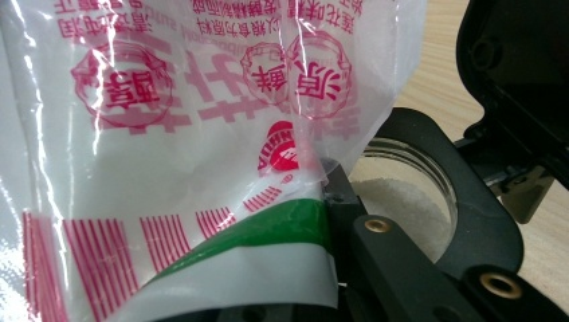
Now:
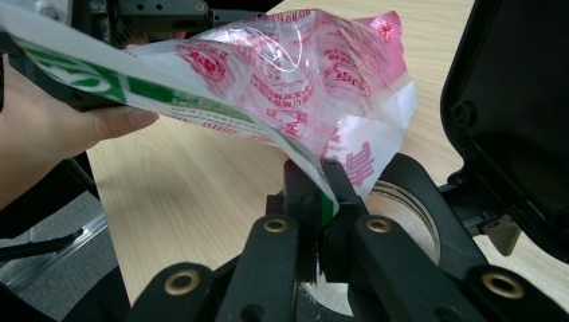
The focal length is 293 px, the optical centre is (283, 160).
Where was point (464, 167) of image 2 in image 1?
[485, 117]
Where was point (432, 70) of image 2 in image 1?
[437, 34]
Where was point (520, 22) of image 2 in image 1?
out of view
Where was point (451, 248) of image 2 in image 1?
[471, 209]
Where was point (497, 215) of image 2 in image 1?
[526, 168]
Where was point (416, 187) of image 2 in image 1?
[428, 143]
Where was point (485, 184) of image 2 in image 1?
[510, 135]
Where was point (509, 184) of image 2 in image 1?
[543, 130]
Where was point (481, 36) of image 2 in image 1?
out of view
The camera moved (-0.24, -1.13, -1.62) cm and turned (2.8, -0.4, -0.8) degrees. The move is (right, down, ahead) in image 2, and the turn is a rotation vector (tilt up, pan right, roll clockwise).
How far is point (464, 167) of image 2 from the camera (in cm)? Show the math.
Same point in image 1: (485, 117)
Lens distortion: small
Without the rotation = (485, 117) rotated by (-2.8, 0.4, 0.8) degrees = (487, 134)
Disparity in y = 134 - 167 = -33 px
Pixels from centre = 134 - 160 = -26 px
Depth = (focal length * move down - pixels from centre * move ahead) / disparity = (293 * (-1.13) - (-26) * (-1.62)) / (-33) = (-331.09 - 42.12) / (-33) = -373.21 / (-33) = 11.3 cm
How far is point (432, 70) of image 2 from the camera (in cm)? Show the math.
Same point in image 1: (437, 34)
Lens distortion: small
Without the rotation = (437, 34) rotated by (-2.8, 0.4, 0.8) degrees = (438, 52)
Disparity in y = 52 - 70 = -18 px
Pixels from centre = 52 - 160 = -108 px
Depth = (focal length * move down - pixels from centre * move ahead) / disparity = (293 * (-1.13) - (-108) * (-1.62)) / (-18) = (-331.09 - 174.96) / (-18) = -506.05 / (-18) = 28.1 cm
